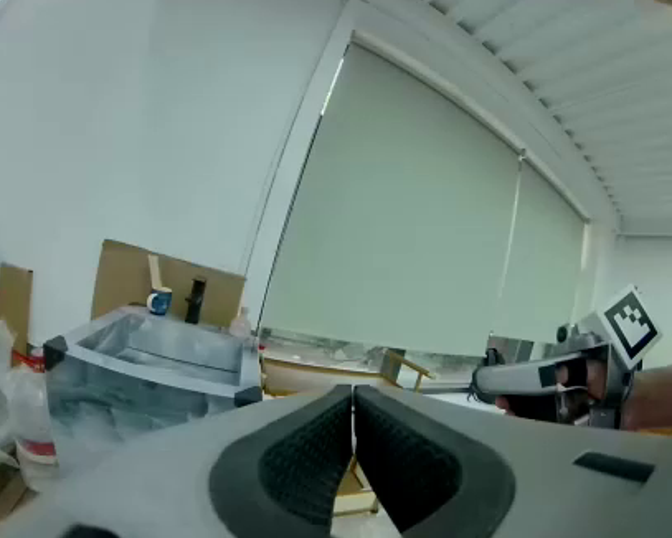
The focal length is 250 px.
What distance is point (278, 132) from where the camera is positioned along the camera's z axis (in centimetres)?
102.4

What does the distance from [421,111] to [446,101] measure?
30.7 centimetres

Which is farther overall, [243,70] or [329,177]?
[329,177]

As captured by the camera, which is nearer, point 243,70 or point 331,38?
point 243,70

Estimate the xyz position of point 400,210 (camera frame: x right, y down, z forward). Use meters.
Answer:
(0.393, -0.361, 1.471)

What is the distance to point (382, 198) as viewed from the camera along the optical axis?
142.7 cm

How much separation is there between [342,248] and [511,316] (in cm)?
172.5

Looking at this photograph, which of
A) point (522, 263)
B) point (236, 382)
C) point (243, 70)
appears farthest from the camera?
point (522, 263)

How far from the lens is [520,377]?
187mm

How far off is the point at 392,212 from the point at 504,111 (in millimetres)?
1454

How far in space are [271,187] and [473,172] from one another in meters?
1.53

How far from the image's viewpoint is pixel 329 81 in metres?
1.06

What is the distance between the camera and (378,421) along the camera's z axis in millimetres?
81

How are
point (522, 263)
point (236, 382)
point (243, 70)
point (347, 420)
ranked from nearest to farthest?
point (347, 420), point (236, 382), point (243, 70), point (522, 263)

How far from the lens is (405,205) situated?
1.48 metres

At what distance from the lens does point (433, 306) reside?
63.08 inches

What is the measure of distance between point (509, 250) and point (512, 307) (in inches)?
20.95

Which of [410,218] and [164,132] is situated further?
[410,218]

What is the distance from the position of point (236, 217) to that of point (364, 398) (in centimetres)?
103.2

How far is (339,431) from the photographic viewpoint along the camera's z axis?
0.09 meters

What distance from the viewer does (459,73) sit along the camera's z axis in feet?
4.68

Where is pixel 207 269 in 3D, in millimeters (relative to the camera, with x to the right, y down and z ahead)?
(-512, 4, 938)

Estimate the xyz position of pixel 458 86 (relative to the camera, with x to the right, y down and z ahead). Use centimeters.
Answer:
(90.8, -138.4, 149.9)
